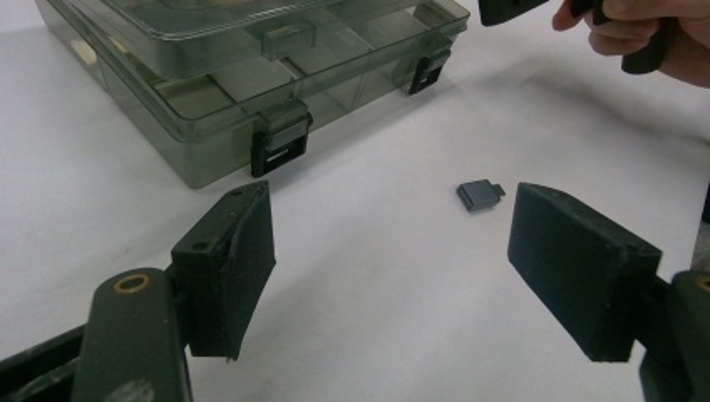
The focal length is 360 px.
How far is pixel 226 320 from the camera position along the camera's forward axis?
6.7cm

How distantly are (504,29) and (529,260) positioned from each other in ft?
1.014

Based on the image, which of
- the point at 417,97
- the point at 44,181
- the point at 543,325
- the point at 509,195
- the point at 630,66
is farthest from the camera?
the point at 630,66

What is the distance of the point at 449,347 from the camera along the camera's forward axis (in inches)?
5.64

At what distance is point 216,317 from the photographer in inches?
2.58

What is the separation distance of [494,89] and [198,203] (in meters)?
0.220

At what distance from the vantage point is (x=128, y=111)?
153 mm

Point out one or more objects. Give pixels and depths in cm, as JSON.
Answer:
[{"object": "little adapter", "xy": [481, 196], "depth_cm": 18.7}]

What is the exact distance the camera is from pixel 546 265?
87 mm

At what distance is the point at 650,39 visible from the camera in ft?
0.806

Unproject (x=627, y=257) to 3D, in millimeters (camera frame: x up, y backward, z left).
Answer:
(-10, -66, -50)

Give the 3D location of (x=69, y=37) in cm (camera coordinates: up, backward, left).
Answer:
(7.3, -16.0, 12.7)

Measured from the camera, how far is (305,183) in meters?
0.168

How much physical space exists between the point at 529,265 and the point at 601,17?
0.758 feet

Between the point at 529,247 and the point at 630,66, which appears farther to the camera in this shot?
the point at 630,66

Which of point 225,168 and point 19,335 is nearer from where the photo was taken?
point 19,335

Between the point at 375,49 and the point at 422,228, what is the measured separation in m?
0.087

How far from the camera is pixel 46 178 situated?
0.446 ft
